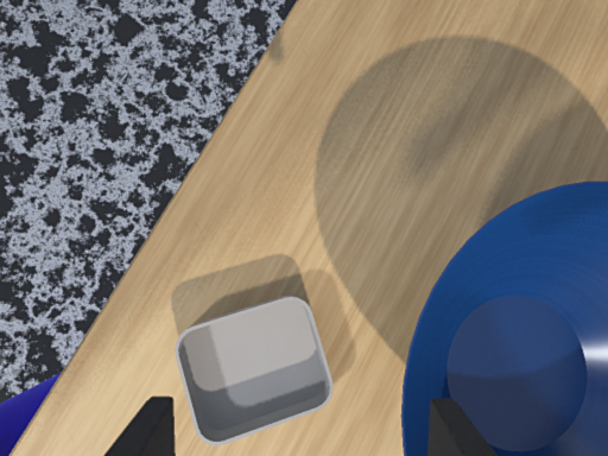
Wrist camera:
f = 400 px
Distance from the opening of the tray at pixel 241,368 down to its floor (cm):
1.9
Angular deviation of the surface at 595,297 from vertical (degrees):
41
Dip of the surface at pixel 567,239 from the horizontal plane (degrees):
52
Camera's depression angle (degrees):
80
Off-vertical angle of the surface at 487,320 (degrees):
90
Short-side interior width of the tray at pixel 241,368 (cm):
6.9
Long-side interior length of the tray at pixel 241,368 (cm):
8.4
